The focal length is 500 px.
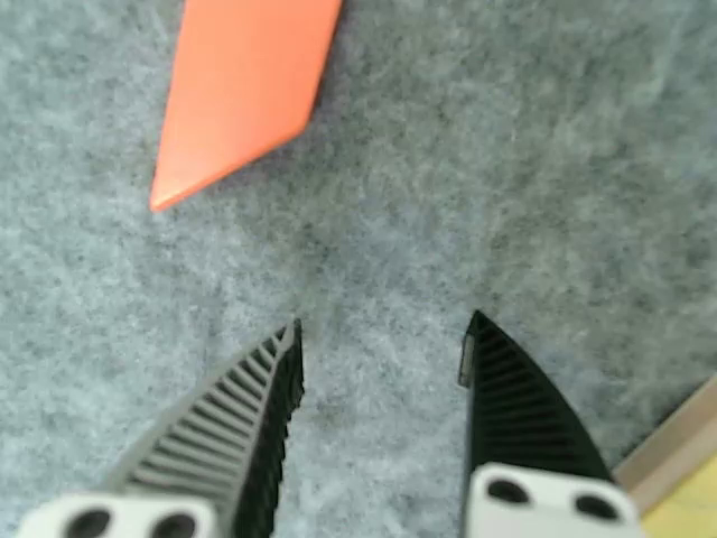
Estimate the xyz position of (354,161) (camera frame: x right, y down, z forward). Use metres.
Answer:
(0.000, -0.023, 0.109)

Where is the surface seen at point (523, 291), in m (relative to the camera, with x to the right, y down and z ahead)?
(0.041, 0.005, 0.123)

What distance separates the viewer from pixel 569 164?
11.0 centimetres

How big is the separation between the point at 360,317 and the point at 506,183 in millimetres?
47

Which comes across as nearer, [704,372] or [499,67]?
[499,67]

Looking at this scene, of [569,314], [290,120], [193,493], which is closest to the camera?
[193,493]

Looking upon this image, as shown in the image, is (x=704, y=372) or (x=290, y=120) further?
(x=704, y=372)

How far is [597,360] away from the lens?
13.2 cm

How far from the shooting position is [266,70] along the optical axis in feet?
0.301

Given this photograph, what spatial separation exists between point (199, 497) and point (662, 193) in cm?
11.2

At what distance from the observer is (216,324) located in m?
0.124

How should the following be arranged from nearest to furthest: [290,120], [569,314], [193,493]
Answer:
[193,493] < [290,120] < [569,314]

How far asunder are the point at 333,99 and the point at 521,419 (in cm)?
7.1

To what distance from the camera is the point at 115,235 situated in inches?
4.49

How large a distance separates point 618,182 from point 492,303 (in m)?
0.039

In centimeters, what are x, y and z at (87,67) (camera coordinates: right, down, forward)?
(-5.3, -4.0, 10.0)

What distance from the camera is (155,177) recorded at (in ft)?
0.326

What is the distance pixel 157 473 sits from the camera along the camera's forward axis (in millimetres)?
78

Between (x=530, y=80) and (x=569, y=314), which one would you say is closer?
(x=530, y=80)

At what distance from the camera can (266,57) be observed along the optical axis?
91mm

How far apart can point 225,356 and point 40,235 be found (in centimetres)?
5.0

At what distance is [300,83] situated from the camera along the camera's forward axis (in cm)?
9.3
